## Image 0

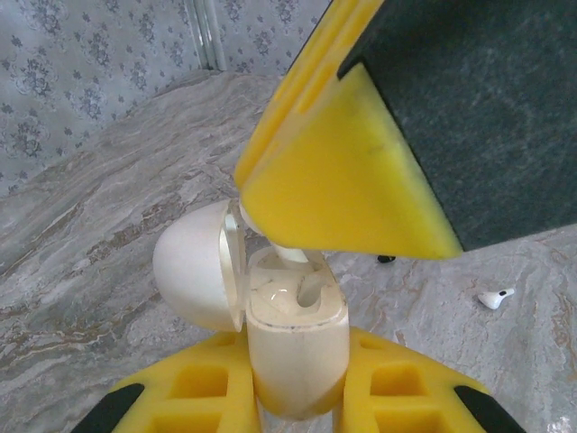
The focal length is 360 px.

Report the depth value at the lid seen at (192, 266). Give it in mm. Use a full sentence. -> The camera is separated from the lid seen at (192, 266) by 61 millimetres.
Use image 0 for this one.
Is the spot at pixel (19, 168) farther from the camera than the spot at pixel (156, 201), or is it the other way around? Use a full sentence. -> As for the spot at pixel (19, 168) and the spot at pixel (156, 201), the farther away is the spot at pixel (19, 168).
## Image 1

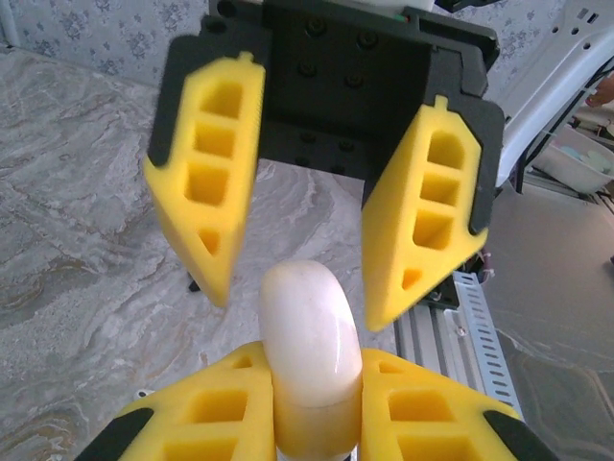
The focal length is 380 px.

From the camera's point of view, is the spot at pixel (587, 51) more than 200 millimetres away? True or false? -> true
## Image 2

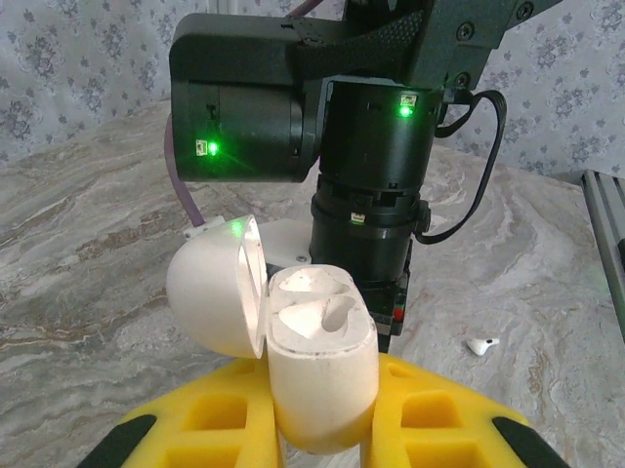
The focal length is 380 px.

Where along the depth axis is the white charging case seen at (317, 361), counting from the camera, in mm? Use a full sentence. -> The range from the camera to the white charging case seen at (317, 361) is 61 millimetres.
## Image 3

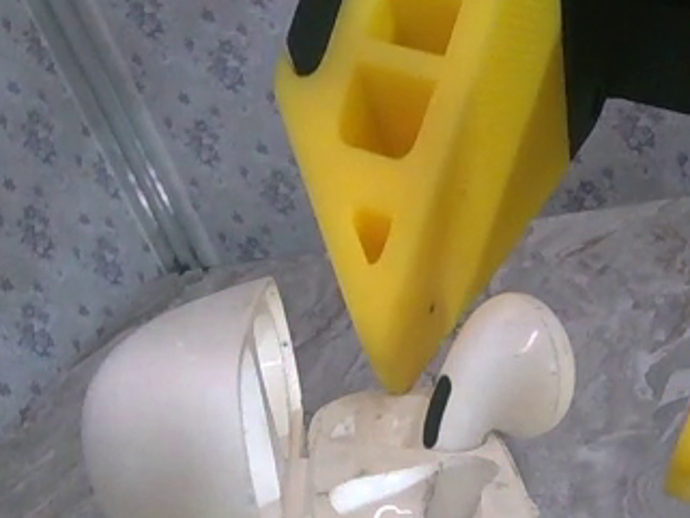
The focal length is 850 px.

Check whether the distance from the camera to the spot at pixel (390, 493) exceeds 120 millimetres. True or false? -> false
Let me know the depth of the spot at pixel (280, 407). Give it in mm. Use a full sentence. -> In this image, the depth of the spot at pixel (280, 407) is roughly 80 millimetres.
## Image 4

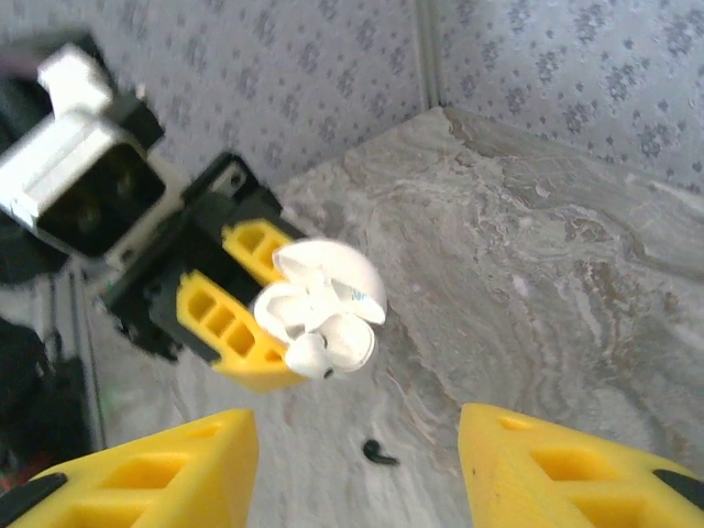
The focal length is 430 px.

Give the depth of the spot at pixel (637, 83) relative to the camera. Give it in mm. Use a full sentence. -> The estimated depth of the spot at pixel (637, 83) from the camera is 538 millimetres.
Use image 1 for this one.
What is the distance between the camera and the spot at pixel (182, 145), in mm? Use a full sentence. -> Seen from the camera, the spot at pixel (182, 145) lies at a depth of 95 millimetres.
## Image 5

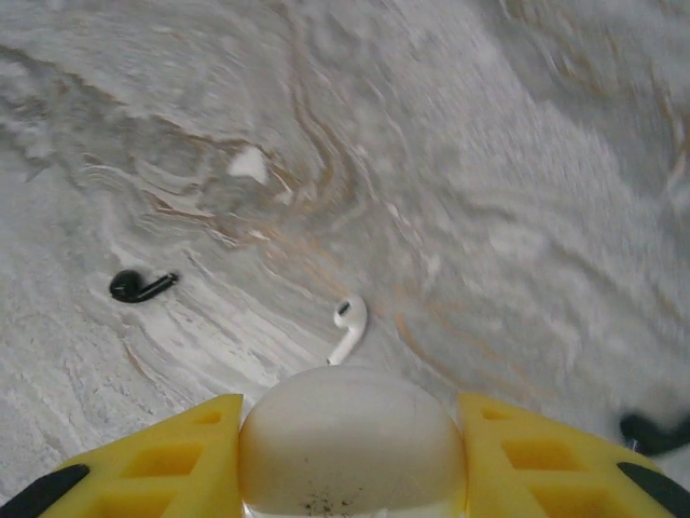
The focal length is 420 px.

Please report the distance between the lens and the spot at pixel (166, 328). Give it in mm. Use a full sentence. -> The spot at pixel (166, 328) appears at a camera distance of 205 millimetres.
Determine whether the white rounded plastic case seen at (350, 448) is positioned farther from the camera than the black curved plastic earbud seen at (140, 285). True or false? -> false
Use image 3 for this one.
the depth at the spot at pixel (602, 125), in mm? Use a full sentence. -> The distance between the lens and the spot at pixel (602, 125) is 704 millimetres.
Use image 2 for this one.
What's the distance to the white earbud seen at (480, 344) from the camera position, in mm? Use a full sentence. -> From where the picture was taken, the white earbud seen at (480, 344) is about 327 millimetres away.
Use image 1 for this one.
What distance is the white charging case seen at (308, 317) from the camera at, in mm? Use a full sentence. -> The camera is separated from the white charging case seen at (308, 317) by 76 millimetres.
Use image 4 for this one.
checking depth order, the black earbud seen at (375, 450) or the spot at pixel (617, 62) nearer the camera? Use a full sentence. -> Out of the black earbud seen at (375, 450) and the spot at pixel (617, 62), closest to the camera is the black earbud seen at (375, 450).
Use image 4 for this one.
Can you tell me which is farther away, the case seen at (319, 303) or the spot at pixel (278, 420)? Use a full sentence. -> Seen from the camera, of the case seen at (319, 303) and the spot at pixel (278, 420) the further one is the spot at pixel (278, 420).
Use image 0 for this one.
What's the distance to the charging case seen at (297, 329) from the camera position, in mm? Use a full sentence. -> The depth of the charging case seen at (297, 329) is 61 millimetres.
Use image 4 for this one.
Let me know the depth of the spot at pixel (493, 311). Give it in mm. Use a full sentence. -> From where the picture was taken, the spot at pixel (493, 311) is about 452 millimetres away.
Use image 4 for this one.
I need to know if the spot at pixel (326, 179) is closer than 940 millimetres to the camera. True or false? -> true
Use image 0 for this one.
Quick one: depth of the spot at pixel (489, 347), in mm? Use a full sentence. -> The scene depth at the spot at pixel (489, 347) is 263 millimetres.
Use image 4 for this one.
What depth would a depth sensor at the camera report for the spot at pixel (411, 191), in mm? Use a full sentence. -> The camera is separated from the spot at pixel (411, 191) by 646 millimetres.
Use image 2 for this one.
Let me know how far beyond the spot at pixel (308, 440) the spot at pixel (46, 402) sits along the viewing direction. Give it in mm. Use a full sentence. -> The depth of the spot at pixel (46, 402) exceeds that of the spot at pixel (308, 440) by 193 millimetres.
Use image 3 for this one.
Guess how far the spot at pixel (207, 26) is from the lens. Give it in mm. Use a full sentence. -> The spot at pixel (207, 26) is at a depth of 784 millimetres.
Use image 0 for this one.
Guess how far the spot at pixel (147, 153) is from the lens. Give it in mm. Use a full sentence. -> The spot at pixel (147, 153) is at a depth of 504 millimetres.
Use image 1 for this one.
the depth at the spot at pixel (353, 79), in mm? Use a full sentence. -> From where the picture was taken, the spot at pixel (353, 79) is about 126 millimetres away.
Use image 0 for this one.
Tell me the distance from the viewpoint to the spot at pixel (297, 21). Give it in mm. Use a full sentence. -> From where the picture was taken, the spot at pixel (297, 21) is about 682 millimetres away.
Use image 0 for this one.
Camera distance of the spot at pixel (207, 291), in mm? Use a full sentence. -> The spot at pixel (207, 291) has a depth from the camera of 60 millimetres.
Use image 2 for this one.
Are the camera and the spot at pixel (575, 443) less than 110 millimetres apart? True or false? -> false
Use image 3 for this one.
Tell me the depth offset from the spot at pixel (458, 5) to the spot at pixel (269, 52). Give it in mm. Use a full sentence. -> The additional distance from the camera to the spot at pixel (269, 52), beyond the spot at pixel (458, 5), is 678 millimetres.
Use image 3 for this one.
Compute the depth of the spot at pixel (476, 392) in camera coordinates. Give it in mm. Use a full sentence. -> The scene depth at the spot at pixel (476, 392) is 83 millimetres.
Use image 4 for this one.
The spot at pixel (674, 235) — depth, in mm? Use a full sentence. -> The z-distance from the camera to the spot at pixel (674, 235) is 474 millimetres.
